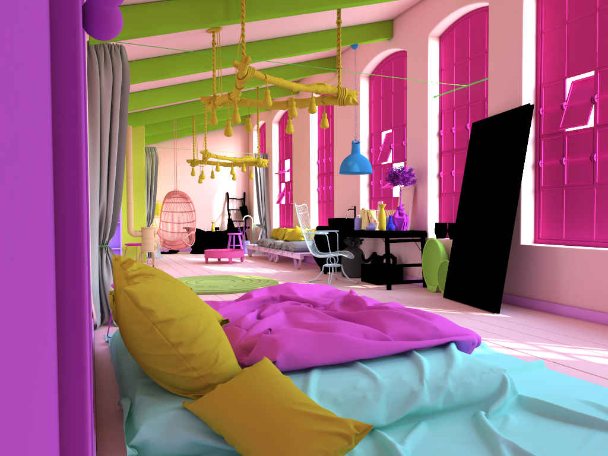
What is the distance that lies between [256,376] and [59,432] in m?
1.93

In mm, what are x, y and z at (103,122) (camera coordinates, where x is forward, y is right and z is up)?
(5147, -1965, 1095)

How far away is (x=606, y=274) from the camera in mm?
4945

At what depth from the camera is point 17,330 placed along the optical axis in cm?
20

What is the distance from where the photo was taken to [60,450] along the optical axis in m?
0.43

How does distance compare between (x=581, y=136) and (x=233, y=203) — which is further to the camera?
(x=233, y=203)

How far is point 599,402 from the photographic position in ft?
9.53

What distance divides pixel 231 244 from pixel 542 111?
1006 cm

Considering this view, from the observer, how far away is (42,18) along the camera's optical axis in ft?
1.14

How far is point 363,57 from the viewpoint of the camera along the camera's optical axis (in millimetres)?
9222

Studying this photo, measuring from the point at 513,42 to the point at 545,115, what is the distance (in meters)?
0.91

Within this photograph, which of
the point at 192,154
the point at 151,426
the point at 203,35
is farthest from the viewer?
the point at 192,154

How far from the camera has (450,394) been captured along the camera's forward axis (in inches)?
107

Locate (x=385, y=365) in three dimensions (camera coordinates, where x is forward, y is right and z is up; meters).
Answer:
(2.88, 0.44, -0.72)

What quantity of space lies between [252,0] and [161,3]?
92cm

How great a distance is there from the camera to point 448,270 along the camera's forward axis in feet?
21.6

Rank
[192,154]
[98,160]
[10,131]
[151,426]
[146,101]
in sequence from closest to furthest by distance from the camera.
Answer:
[10,131]
[151,426]
[98,160]
[146,101]
[192,154]

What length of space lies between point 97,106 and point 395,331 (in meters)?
3.72

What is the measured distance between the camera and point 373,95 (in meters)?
9.36

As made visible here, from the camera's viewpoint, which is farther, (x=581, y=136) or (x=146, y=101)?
(x=146, y=101)

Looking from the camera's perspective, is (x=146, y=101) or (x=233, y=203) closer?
(x=146, y=101)

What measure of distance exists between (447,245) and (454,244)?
22.8 inches

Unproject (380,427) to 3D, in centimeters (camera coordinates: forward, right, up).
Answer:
(253, 37, -93)
